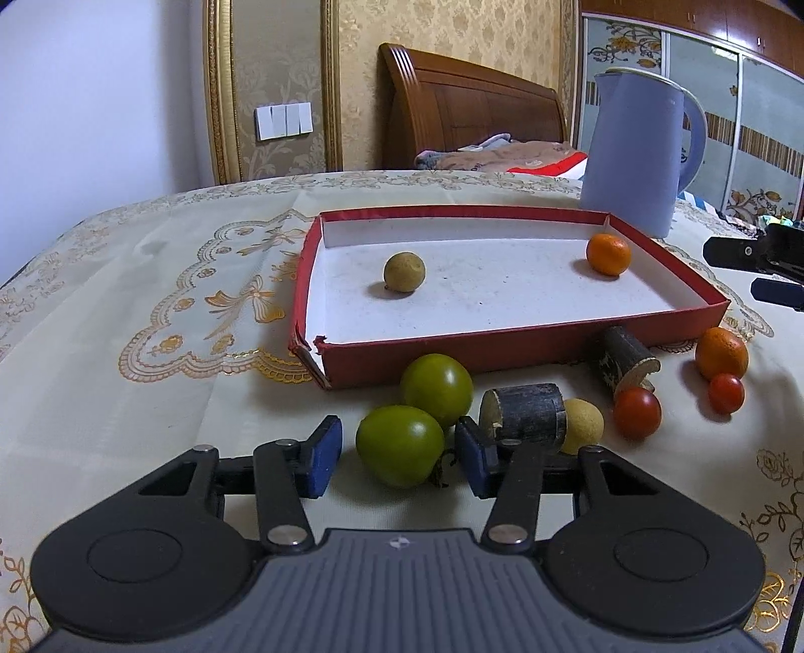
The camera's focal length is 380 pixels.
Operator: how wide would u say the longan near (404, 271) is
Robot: about 0.030 m
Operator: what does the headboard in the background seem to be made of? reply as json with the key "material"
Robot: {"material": "wood"}
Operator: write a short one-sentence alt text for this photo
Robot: a black gripper reaches around a round green fruit, with other small fruits and a red-rimmed white tray nearby.
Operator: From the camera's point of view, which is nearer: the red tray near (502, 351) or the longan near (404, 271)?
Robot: the red tray
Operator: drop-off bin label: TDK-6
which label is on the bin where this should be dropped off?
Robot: it should go in the bin labelled TDK-6.
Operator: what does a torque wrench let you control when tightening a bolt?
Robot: how much torque you apply
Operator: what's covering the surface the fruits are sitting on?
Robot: a pale cloth with gold floral patterns
